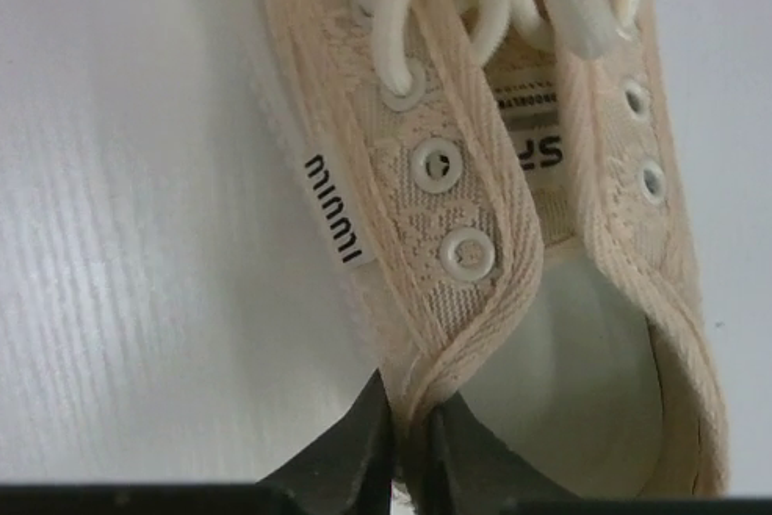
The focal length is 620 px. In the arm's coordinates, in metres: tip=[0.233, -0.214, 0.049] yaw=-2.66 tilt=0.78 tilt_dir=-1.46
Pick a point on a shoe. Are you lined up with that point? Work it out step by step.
Shoe: at (459, 82)
Where the gripper would land, going straight down: (363, 344)
Error right in the image: about 0.002 m
Error up in the image: about 0.064 m
Image right, in the arm's axes = (cos(yaw), sin(yaw)) = (cos(-2.66), sin(-2.66)) = (-0.886, -0.463)
Image up, in the arm's axes = (-sin(yaw), cos(yaw)) = (0.463, -0.886)
Move = error right * image right + error up * image up = 0.002 * (-0.886, -0.463) + 0.064 * (0.463, -0.886) = (0.028, -0.058) m
Target = tip + move = (0.233, -0.214) + (0.028, -0.058) = (0.261, -0.272) m
Length of the move = sqrt(0.028^2 + (-0.058)^2) = 0.064 m
Lined up (within 0.02 m)? 0.064 >= 0.02, so no
